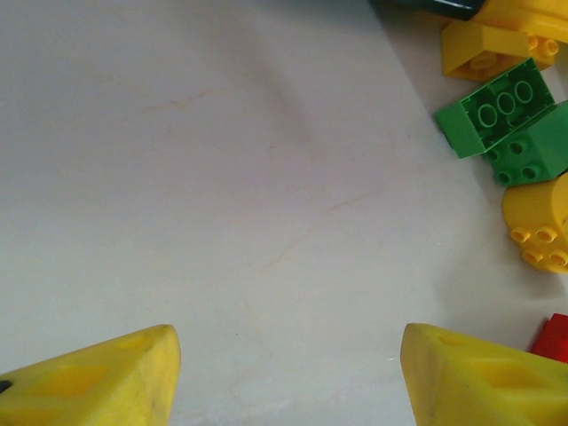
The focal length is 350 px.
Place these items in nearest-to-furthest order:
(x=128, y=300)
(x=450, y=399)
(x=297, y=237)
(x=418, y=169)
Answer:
(x=450, y=399)
(x=128, y=300)
(x=297, y=237)
(x=418, y=169)

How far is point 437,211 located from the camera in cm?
20.3

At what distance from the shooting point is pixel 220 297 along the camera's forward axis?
0.542ft

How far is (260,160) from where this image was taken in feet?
0.576

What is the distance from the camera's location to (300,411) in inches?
6.77

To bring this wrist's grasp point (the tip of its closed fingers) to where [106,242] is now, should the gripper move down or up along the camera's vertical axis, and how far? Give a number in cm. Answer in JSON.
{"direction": "up", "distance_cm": 2.1}

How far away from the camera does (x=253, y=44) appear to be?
179 mm

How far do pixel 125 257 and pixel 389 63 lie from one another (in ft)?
0.576

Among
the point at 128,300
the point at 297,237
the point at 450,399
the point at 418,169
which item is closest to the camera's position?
the point at 450,399

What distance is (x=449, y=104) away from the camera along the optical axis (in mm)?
211

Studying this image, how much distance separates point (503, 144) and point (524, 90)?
0.036 meters

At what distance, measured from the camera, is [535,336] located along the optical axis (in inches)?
8.51

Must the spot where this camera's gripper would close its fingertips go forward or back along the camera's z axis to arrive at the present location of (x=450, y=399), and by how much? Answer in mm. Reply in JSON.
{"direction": "back", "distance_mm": 26}

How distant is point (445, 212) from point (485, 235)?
3.1 cm

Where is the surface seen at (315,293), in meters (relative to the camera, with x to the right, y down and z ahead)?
(0.016, 0.041, 0.179)

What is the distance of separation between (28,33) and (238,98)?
0.094 m

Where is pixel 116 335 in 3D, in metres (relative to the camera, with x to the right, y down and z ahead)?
(-0.074, 0.054, 0.152)

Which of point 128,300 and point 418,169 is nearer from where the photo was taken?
point 128,300

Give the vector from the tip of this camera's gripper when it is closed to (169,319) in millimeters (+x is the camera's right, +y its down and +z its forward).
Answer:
(-54, 14, 65)

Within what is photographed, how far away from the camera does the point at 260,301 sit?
17.0 cm

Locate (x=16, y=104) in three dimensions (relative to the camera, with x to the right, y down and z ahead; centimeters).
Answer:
(-11.4, -4.6, 14.7)

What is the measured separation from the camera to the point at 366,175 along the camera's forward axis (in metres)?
0.192

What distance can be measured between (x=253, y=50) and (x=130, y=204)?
0.099 m

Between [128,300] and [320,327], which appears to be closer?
[128,300]

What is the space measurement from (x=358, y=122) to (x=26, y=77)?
0.158 metres

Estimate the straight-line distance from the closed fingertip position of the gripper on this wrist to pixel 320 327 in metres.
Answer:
0.089

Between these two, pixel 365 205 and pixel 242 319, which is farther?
pixel 365 205
